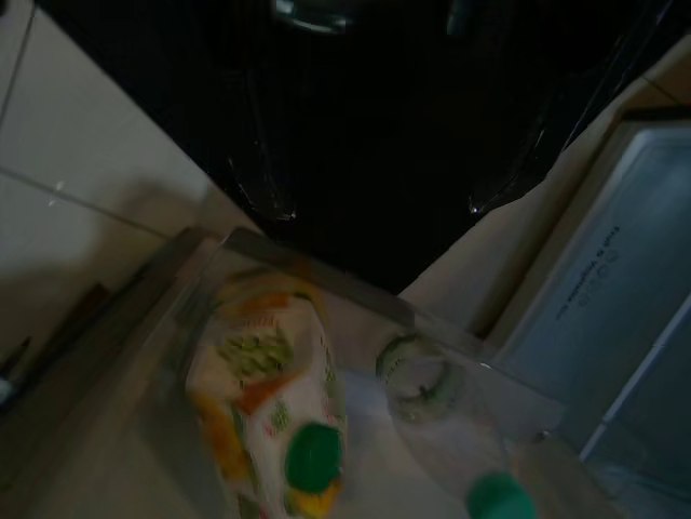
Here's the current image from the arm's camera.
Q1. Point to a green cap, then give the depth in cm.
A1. column 501, row 498, 17.3 centimeters

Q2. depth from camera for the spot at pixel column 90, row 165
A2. 64.4 centimeters

